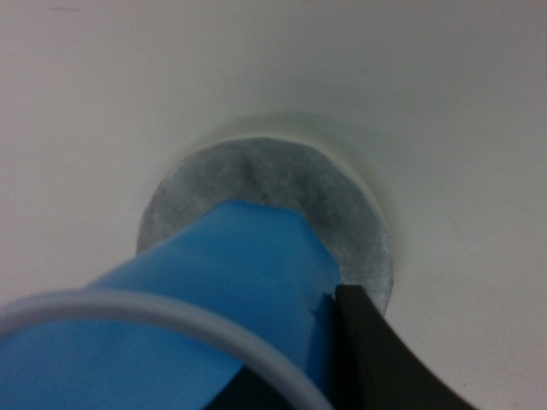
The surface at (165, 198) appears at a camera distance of 0.174 metres.
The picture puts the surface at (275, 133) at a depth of 0.166 metres.
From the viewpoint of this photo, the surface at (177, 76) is 0.169 metres away.
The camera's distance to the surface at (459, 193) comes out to 0.159 metres.
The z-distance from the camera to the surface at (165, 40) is 0.168 metres.
